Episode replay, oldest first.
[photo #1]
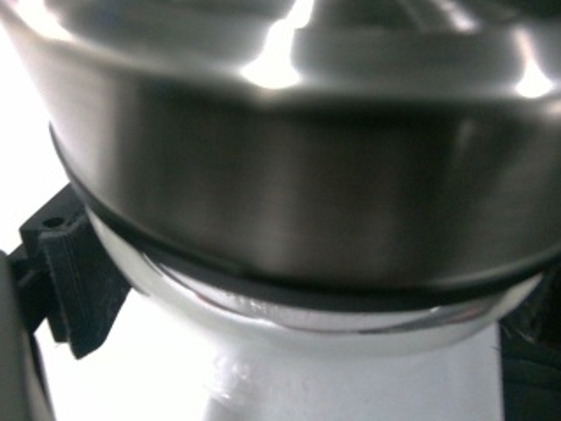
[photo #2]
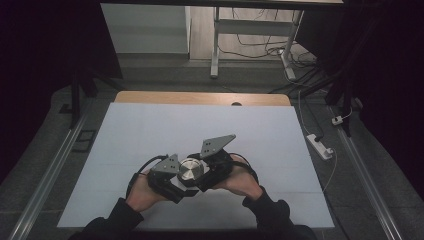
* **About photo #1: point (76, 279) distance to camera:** 7.5 centimeters
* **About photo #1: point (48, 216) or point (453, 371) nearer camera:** Point (48, 216)
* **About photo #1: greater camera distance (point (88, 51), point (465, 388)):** Point (465, 388)
